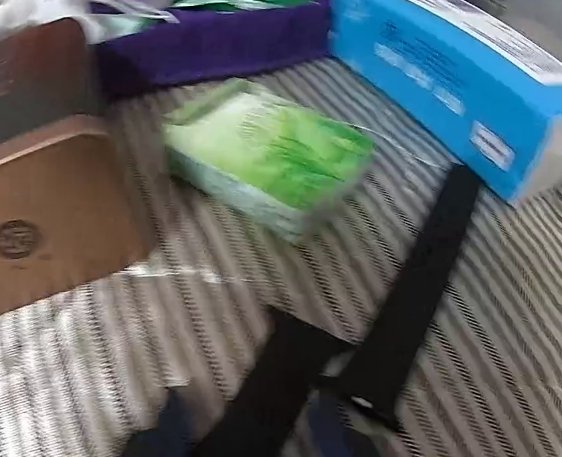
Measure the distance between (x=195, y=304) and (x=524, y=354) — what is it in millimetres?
128

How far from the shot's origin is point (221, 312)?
13.8 cm

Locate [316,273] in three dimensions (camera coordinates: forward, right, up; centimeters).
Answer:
(15.1, 1.3, -1.7)

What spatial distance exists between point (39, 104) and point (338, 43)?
0.194m

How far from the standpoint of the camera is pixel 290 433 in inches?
4.47

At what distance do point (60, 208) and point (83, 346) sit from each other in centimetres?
4.9

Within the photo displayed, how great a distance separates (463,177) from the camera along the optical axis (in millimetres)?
189

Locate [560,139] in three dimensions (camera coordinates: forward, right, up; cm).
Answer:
(14.9, 12.3, 4.5)

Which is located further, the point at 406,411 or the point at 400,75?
the point at 400,75

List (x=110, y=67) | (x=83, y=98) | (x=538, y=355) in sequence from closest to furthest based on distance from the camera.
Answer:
(x=83, y=98) → (x=538, y=355) → (x=110, y=67)

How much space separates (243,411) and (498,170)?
5.99 inches

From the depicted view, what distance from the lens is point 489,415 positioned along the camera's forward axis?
119 mm

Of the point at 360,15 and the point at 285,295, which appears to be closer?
the point at 285,295

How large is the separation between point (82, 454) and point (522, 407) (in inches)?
6.05

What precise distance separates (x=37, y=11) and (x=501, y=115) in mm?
268

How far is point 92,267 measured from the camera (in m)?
0.137

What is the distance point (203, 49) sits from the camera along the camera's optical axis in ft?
0.712

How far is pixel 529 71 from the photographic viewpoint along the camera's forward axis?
15.4cm

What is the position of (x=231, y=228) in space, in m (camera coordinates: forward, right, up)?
(0.162, -0.020, 0.000)

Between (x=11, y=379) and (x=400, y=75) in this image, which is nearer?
(x=11, y=379)

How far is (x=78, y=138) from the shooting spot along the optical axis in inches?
4.00

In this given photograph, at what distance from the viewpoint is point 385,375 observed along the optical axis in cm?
12.7

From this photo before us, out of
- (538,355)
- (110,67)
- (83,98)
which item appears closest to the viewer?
(83,98)
